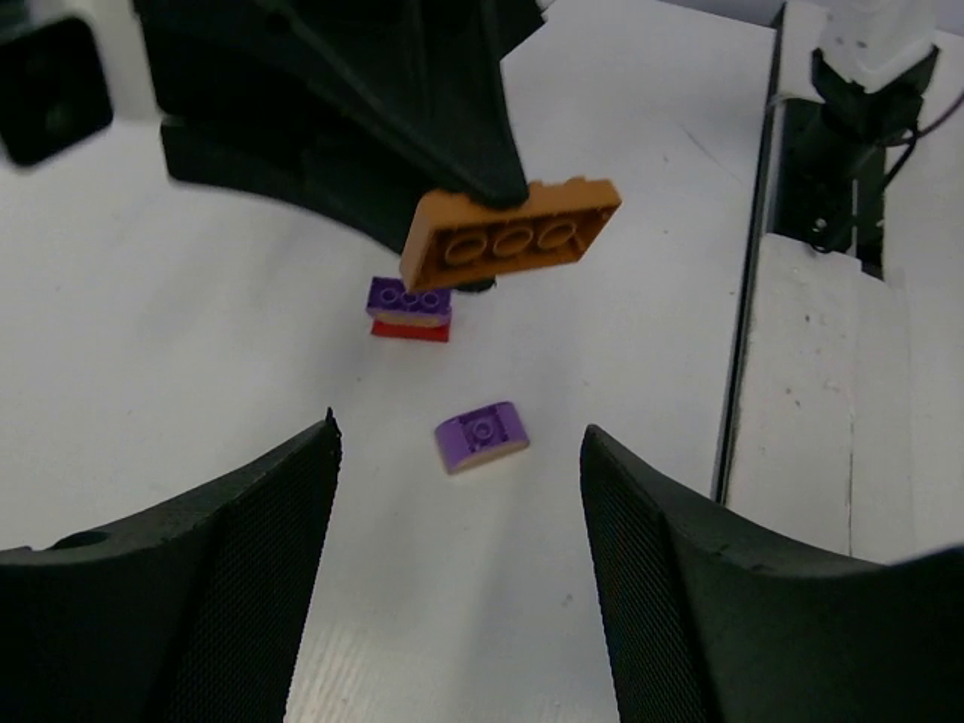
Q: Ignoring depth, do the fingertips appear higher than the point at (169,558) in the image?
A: yes
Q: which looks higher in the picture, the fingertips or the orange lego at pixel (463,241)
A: the orange lego at pixel (463,241)
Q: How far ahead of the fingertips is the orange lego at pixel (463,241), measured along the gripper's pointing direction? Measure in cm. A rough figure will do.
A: 6 centimetres
